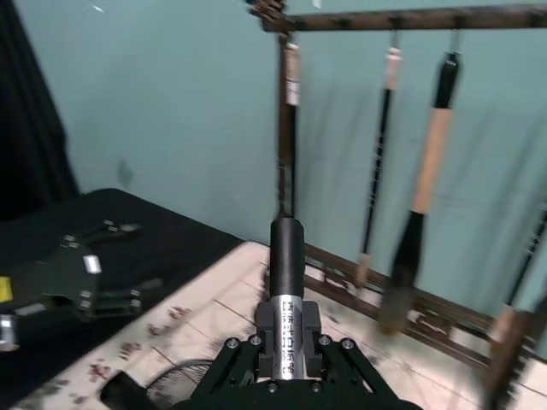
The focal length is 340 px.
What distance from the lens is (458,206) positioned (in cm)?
37.2

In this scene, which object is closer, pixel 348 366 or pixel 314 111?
pixel 348 366

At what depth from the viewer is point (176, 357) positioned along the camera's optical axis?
14.61 inches

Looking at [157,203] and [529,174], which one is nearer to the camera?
[529,174]

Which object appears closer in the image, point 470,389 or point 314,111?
point 470,389

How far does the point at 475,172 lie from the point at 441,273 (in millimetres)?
135

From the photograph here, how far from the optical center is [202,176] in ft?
1.86

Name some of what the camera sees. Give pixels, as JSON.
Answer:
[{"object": "black barrel", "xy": [286, 264]}]

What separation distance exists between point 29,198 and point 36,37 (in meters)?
0.37

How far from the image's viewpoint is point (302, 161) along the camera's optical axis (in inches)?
18.22

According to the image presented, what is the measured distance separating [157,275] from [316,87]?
33.4 cm

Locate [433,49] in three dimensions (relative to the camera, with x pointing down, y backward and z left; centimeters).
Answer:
(-14.9, -31.9, -15.3)

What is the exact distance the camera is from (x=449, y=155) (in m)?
0.35

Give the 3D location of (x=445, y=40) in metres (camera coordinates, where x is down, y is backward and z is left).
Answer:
(-0.154, -0.310, -0.160)

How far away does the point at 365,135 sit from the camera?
1.311 ft

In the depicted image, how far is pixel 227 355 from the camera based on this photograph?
0.13 m

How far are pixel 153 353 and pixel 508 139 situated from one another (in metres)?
0.43

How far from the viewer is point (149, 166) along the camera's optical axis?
63.7 cm
